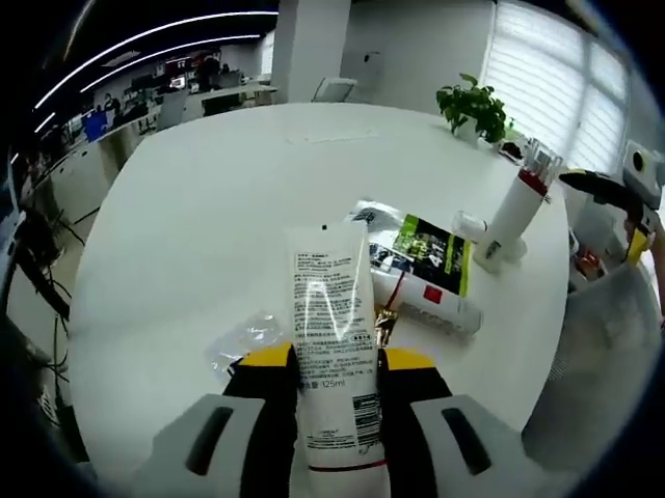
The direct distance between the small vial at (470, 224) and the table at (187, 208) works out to 381 millimetres.
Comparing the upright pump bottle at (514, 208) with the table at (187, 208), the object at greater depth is the table.
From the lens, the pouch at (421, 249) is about 232 millimetres away.
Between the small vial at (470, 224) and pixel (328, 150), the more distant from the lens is pixel (328, 150).
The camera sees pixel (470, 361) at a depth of 148 millimetres.
